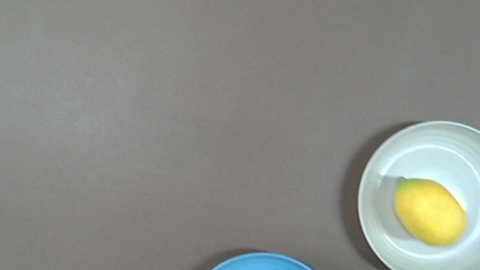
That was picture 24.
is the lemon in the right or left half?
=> Right.
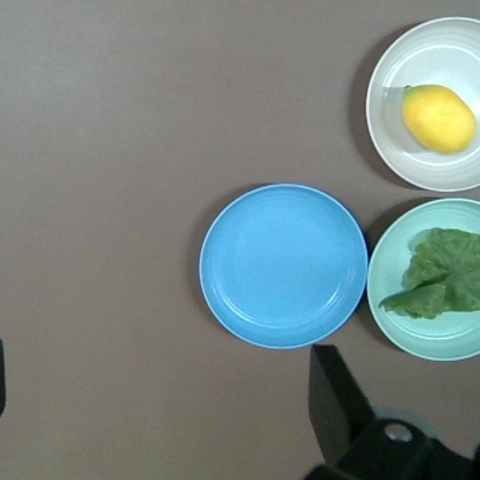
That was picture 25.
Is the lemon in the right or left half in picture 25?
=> Right.
